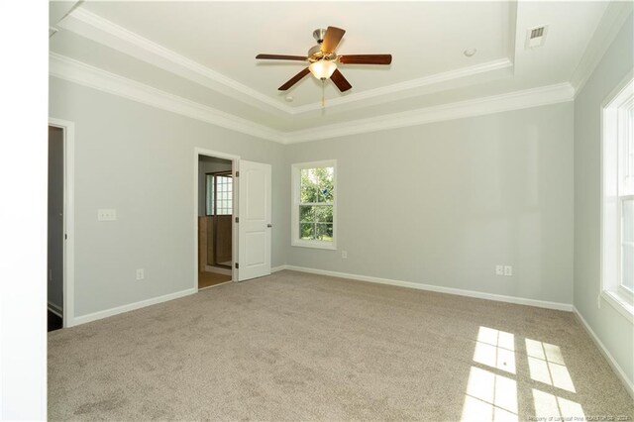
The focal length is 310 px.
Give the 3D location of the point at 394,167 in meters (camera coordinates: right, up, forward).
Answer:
(1.22, 0.67, 4.83)

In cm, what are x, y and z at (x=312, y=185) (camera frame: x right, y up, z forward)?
(-8, 48, 584)

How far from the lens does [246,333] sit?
2.97m

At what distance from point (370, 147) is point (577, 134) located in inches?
102

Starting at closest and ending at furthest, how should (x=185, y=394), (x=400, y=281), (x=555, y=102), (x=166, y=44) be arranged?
1. (x=185, y=394)
2. (x=166, y=44)
3. (x=555, y=102)
4. (x=400, y=281)

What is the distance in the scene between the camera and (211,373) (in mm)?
2238

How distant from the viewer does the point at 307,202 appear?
19.3 ft

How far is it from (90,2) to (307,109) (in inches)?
113

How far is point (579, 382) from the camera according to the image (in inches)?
84.2

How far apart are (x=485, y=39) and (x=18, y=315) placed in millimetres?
3824

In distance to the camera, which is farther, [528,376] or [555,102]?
[555,102]

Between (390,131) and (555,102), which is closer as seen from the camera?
(555,102)

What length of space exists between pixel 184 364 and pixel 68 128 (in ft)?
8.60

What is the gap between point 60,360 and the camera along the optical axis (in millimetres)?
2418

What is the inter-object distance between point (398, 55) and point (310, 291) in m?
3.19

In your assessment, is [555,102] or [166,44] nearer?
[166,44]

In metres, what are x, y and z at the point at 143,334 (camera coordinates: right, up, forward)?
(-1.65, -1.17, 2.93)

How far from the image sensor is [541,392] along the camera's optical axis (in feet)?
6.68

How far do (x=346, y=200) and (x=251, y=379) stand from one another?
356 cm

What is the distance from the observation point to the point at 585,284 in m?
3.09

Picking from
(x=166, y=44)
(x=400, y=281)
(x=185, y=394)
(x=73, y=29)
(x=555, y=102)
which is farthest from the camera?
(x=400, y=281)

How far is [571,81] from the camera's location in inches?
137

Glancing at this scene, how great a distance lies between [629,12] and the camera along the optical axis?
6.90 feet
